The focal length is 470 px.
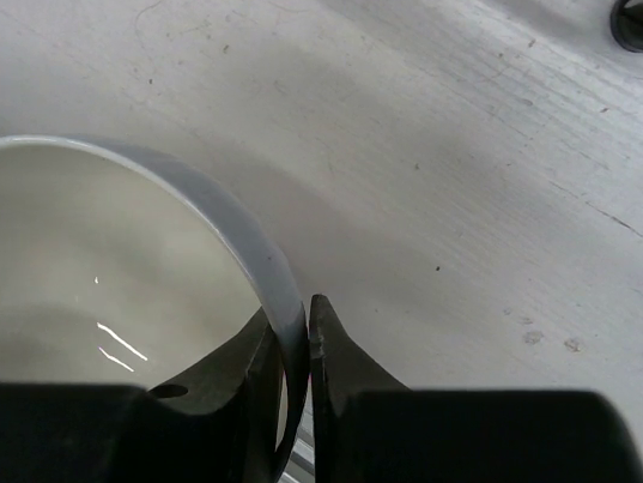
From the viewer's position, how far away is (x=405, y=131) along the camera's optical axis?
189mm

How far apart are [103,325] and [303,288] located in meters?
0.09

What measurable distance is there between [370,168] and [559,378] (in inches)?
4.65

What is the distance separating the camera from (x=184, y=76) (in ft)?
0.70

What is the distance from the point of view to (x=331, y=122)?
7.76 inches

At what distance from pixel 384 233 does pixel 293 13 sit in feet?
0.32

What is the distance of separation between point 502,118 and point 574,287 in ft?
0.24

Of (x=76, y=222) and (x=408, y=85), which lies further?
(x=408, y=85)

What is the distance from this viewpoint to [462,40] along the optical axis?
174mm

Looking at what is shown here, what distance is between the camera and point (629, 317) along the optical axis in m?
0.18

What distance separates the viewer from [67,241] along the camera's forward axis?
15.7cm

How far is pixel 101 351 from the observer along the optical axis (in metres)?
0.17

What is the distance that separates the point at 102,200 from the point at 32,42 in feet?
0.46

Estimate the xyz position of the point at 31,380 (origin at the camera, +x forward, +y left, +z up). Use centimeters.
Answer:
(16.1, 10.2, -4.9)

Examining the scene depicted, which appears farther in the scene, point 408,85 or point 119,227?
point 408,85

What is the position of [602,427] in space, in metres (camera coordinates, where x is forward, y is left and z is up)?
(0.033, -0.020, -0.013)

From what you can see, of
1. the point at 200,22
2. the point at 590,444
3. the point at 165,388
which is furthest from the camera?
the point at 200,22

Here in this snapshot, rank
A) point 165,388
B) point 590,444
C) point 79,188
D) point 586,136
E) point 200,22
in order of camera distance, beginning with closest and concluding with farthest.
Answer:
point 590,444 → point 165,388 → point 79,188 → point 586,136 → point 200,22

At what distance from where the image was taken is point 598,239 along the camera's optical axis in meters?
0.18

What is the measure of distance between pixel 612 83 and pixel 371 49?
8.6cm

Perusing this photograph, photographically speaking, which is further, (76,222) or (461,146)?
(461,146)

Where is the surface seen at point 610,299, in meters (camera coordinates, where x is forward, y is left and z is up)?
(0.180, -0.112, -0.022)

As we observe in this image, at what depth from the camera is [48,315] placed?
164 millimetres
